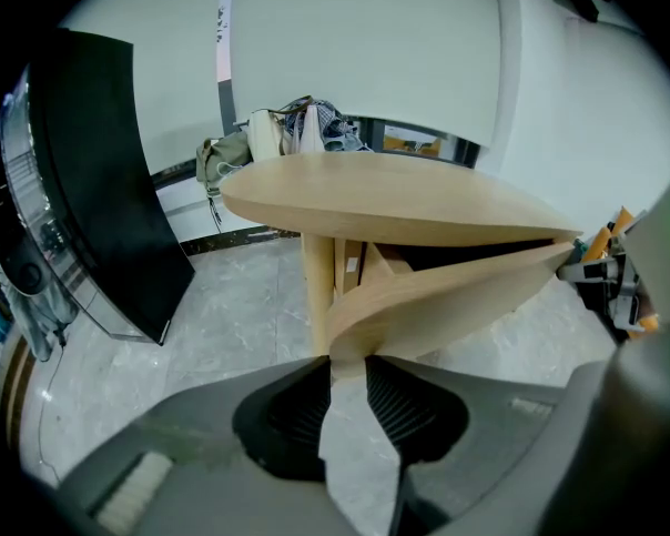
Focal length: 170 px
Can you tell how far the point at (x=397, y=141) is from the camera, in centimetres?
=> 103.7
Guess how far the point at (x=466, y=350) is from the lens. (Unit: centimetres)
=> 41.4
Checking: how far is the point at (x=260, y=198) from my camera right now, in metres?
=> 0.099
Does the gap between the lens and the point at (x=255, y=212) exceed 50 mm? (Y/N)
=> Y
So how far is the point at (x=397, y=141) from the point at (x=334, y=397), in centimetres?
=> 152.7
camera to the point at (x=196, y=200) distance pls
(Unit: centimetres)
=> 63.5
